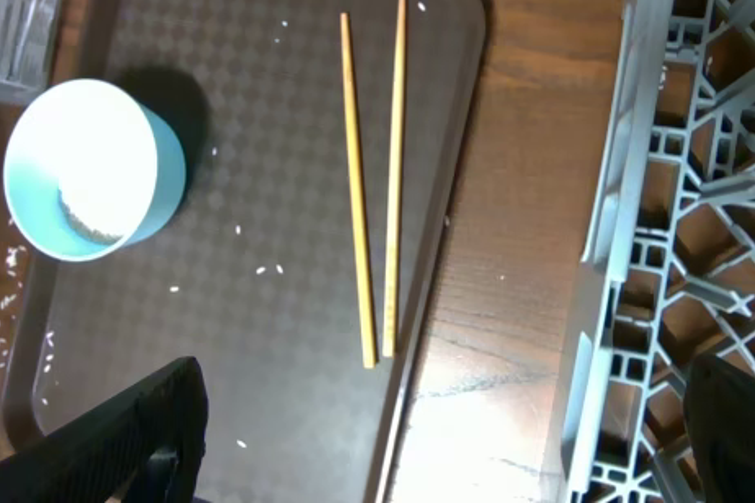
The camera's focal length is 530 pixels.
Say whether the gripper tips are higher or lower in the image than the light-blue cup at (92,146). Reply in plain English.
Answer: In the image, the gripper tips appear lower than the light-blue cup at (92,146).
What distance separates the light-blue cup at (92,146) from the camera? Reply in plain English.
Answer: It's about 38.1 centimetres away.
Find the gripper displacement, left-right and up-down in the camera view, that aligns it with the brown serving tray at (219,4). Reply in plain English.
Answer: 16.9 centimetres to the left and 4.6 centimetres up, roughly.
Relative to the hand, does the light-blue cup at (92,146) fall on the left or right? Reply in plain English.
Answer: Left, I think.
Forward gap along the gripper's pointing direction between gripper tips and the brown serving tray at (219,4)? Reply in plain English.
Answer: 33.7 centimetres along the approach axis.
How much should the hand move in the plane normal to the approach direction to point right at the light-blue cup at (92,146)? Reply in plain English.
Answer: To line the gripper up with the light-blue cup at (92,146) in its own frame, it should move 26.1 centimetres to the left and 4.7 centimetres down.
